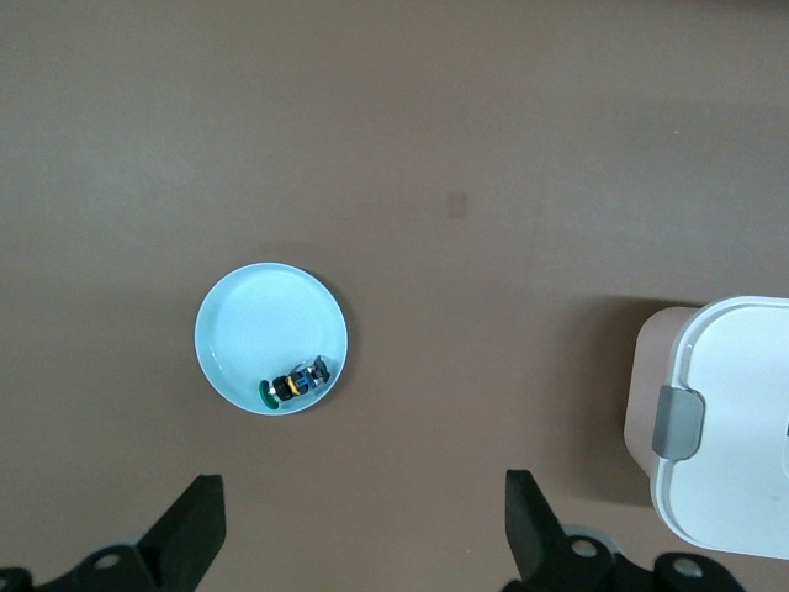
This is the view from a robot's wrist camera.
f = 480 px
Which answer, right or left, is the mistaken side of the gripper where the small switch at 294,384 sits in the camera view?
right

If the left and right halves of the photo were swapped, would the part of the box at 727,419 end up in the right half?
no

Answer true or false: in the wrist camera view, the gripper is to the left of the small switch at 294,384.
false

